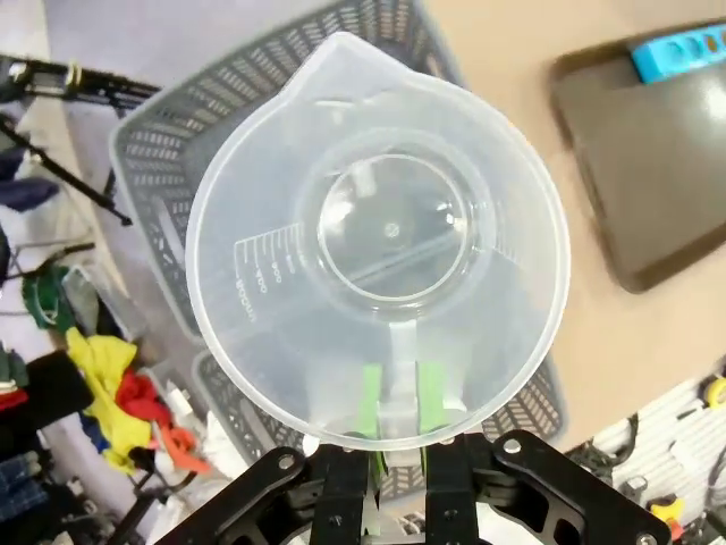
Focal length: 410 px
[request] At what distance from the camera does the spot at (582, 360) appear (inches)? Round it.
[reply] 18 in
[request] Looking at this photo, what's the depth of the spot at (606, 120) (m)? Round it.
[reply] 0.40 m
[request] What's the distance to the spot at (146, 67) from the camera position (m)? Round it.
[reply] 1.32 m
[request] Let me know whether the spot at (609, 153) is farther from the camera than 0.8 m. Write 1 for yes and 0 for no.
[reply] 0
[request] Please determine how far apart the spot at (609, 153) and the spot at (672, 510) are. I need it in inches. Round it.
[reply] 30 in
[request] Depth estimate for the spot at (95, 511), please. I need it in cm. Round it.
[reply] 167 cm
